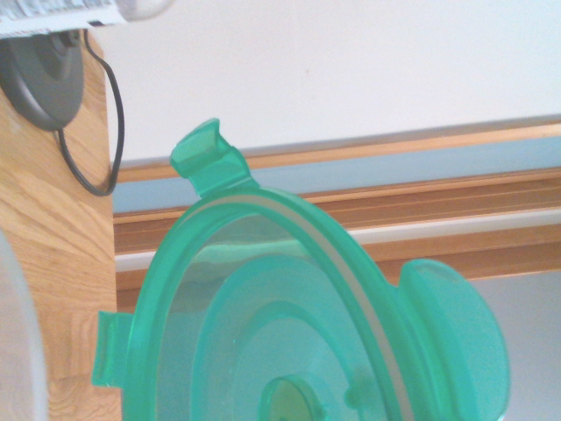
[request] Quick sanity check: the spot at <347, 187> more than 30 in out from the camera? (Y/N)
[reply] Y
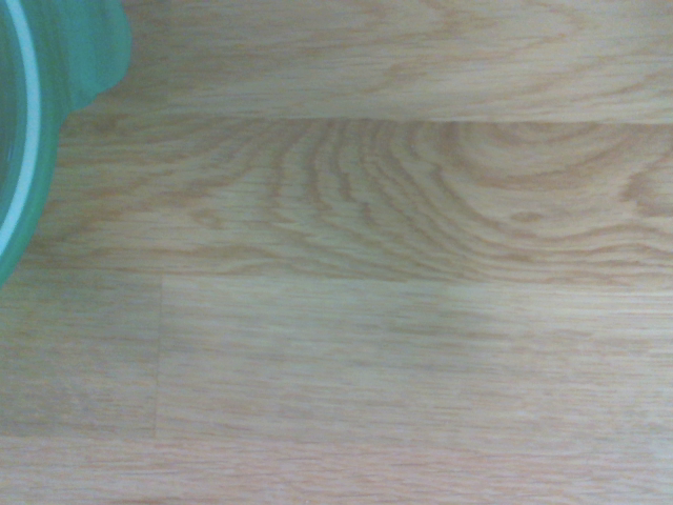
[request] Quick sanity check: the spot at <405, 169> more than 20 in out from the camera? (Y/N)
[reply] N
